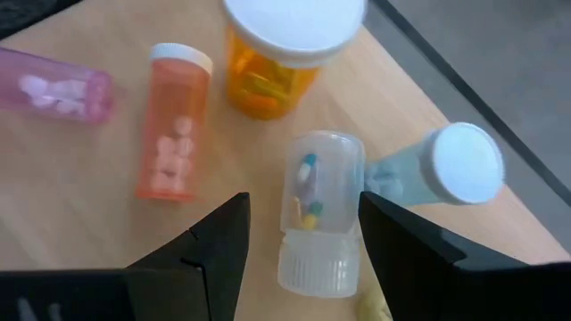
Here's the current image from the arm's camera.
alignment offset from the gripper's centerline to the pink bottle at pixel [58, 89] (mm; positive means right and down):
-105, -40
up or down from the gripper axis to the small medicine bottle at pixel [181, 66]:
up
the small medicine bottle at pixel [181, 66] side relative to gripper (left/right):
left
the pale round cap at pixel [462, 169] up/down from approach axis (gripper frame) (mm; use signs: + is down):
-21
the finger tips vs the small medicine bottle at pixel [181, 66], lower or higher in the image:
lower
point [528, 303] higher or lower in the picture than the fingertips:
lower
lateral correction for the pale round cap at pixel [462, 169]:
right
